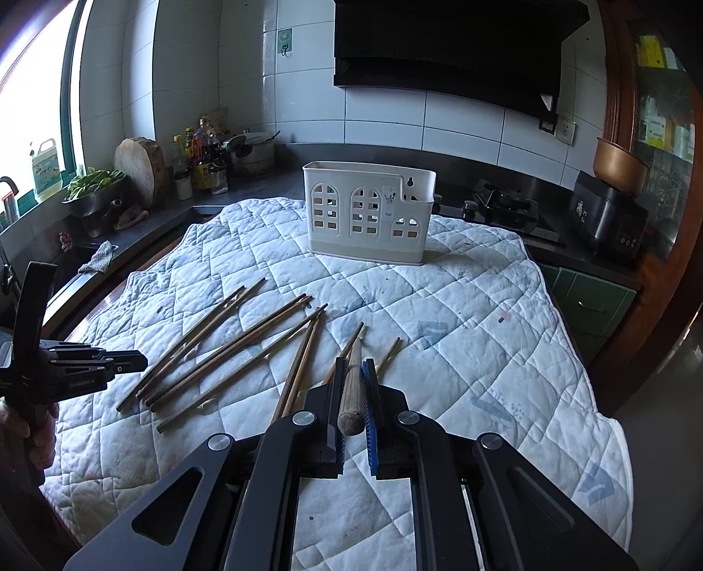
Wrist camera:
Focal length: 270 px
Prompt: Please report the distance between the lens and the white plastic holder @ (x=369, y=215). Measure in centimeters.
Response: The depth is 38.4 cm.

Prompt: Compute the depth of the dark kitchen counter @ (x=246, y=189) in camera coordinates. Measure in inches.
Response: It's roughly 33.4 in from the lens.

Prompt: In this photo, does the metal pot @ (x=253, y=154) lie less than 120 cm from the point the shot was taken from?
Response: yes

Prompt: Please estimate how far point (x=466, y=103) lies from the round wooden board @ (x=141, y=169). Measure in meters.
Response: approx 1.222 m

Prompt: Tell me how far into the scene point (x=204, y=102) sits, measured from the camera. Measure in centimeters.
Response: Its depth is about 87.5 cm.

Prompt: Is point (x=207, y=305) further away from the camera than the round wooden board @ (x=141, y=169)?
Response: no

